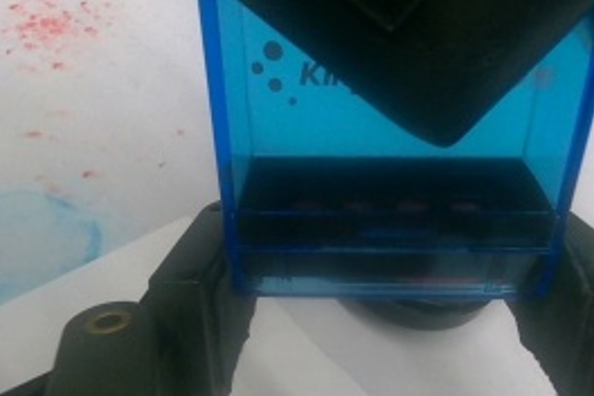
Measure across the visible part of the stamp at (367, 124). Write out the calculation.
Physical size ≈ 5.2 cm
Opposite edges: (214, 124), (590, 124)
Apparent size = 590 - 214 = 376 px
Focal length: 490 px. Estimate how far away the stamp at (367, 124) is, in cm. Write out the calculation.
Depth = focal length * physical size / apparent size = 490 * 5.2 / 376 = 6.8 cm
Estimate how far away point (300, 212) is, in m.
0.07
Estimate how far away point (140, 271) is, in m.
0.16
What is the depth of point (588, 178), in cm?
25.4
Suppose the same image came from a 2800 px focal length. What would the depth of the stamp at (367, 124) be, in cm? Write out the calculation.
Depth = focal length * physical size / apparent size = 2800 * 5.2 / 376 = 38.7 cm
